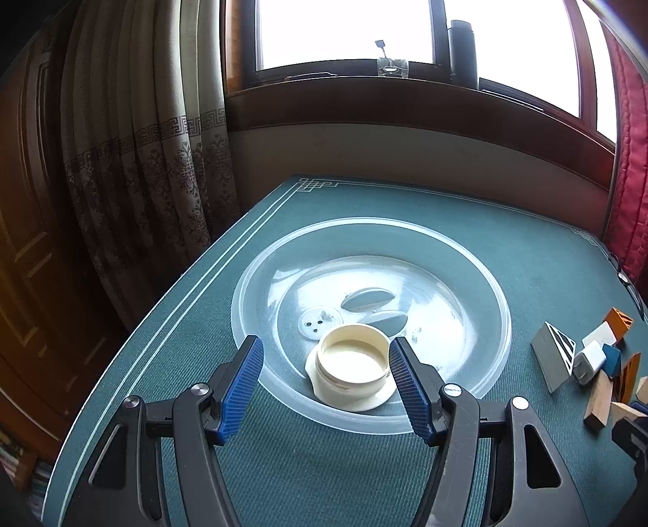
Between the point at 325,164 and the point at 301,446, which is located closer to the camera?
the point at 301,446

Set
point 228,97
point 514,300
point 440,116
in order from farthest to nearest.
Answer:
point 228,97 → point 440,116 → point 514,300

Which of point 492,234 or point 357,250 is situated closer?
point 357,250

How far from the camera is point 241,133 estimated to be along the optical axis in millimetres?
545

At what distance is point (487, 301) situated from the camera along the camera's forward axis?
0.18 m

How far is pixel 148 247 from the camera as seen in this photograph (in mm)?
691

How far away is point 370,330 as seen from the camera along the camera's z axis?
16.2 cm

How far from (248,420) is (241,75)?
767 mm

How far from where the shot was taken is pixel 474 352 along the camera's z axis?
159 mm

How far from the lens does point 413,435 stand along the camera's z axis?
12.5 centimetres

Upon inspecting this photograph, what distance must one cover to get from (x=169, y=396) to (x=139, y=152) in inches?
27.16

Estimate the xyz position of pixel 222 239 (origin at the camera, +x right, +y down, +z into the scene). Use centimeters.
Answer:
(-13.6, -4.6, 31.3)

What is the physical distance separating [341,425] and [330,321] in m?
0.10

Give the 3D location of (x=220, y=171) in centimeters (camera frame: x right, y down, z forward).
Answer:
(-27.2, -26.9, 57.3)

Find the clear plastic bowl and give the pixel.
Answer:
(478, 283)

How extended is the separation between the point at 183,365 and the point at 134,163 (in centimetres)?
69.8

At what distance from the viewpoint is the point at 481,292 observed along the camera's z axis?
0.19 meters

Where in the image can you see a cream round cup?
[351, 374]

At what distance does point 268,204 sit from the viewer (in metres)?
0.40
